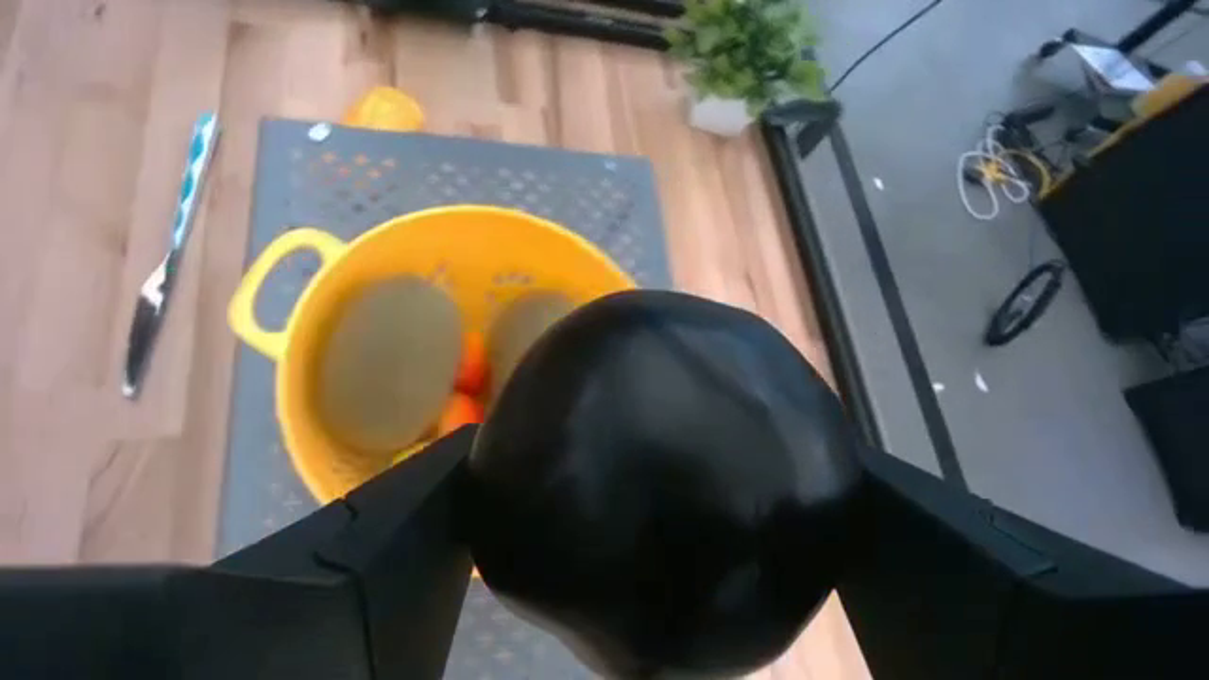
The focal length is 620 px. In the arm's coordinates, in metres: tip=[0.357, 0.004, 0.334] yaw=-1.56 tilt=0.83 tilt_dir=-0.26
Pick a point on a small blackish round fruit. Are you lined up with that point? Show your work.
Small blackish round fruit: pixel (658, 480)
Going straight down, the gripper lands at: (658, 448)
Error right in the picture ≈ -0.012 m
Error up in the picture ≈ -0.013 m
Picture right, in the arm's axes = (cos(yaw), sin(yaw)) = (cos(-1.56), sin(-1.56)) = (0.011, -1.000)
Picture up, in the arm's axes = (-sin(yaw), cos(yaw)) = (1.000, 0.011)
Move = error right · picture right + error up · picture up = -0.012 · (0.011, -1.000) + (-0.013) · (1.000, 0.011) = (-0.013, 0.012) m
New position = tip + move = (0.357, 0.004) + (-0.013, 0.012) = (0.344, 0.016) m
Length of the move = √((-0.013)² + 0.012²) = 0.018 m
Lined up (within 0.02 m)? 0.018 < 0.02, so yes
